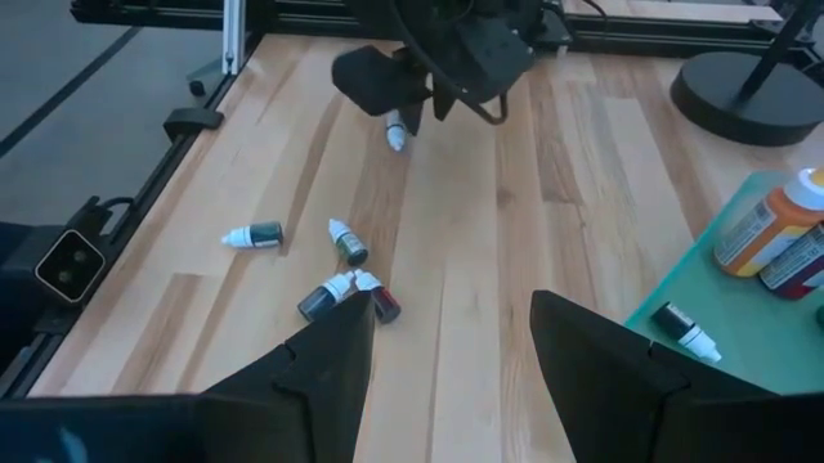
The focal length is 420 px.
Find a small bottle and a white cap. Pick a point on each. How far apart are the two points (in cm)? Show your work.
Small bottle: at (788, 212), depth ≈ 28.9 cm
White cap: at (805, 187), depth ≈ 27.8 cm
Difference across the image ≈ 1.7 cm
Depth difference = 28.9 − 27.8 = 1.1 cm
Total distance = √(difference across the image² + depth difference²) = √(1.7² + 1.1²) = 2.0 cm
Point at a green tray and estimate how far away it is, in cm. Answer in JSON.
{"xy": [762, 327], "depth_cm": 31.6}
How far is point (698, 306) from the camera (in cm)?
32.7
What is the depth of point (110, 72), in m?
2.082
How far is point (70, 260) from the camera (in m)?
0.305
